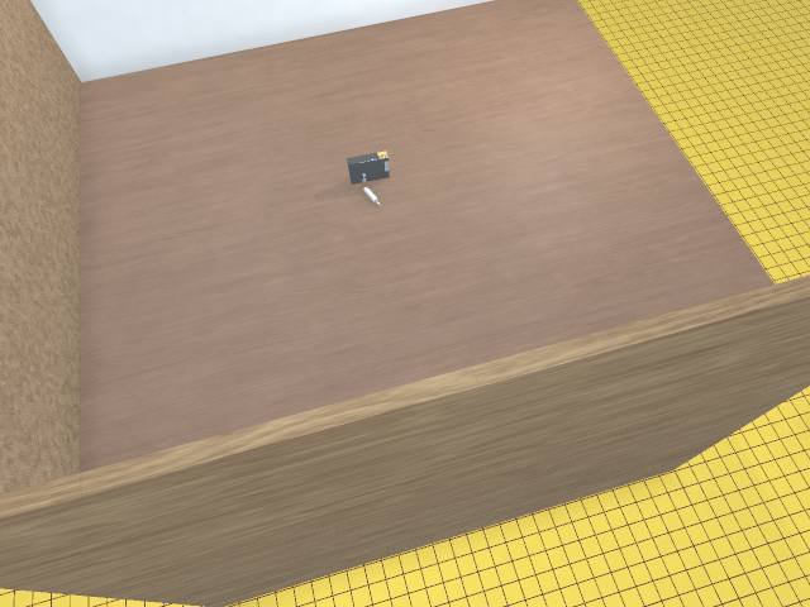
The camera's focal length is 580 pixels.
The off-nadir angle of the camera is 29 deg.
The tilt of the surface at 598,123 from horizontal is 0 deg.
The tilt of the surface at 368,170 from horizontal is 90 deg.
